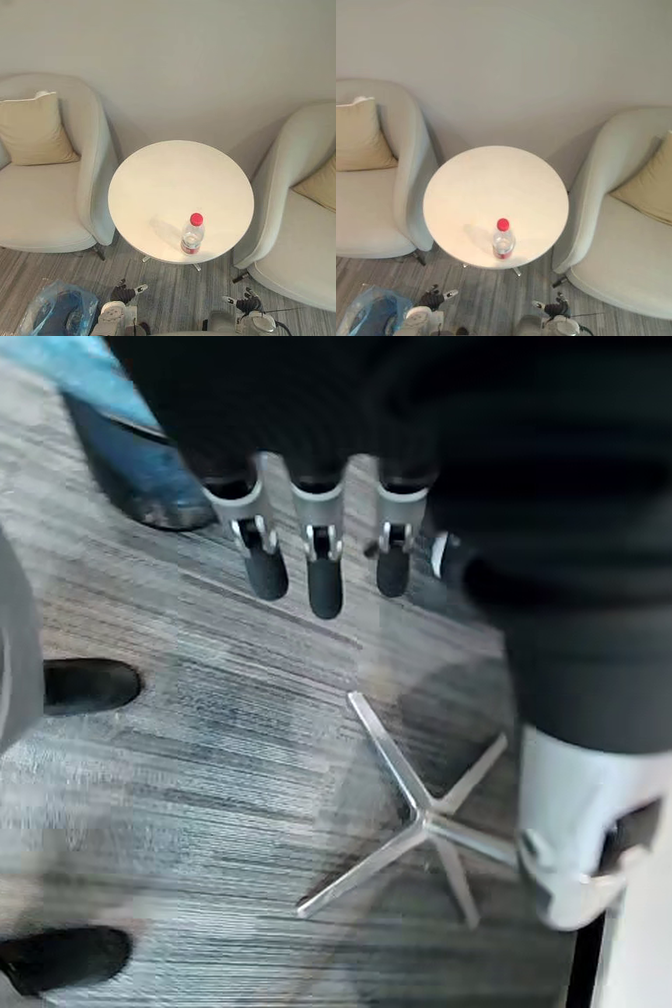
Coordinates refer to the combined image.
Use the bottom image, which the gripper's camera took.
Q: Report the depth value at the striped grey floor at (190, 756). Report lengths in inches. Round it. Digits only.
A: 22
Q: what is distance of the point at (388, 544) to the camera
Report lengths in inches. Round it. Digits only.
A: 6
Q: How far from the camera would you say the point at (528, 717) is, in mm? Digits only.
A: 61
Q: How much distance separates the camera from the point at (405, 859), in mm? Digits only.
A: 663
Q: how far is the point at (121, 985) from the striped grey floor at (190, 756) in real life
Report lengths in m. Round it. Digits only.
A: 0.27
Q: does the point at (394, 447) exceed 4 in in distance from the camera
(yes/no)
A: No
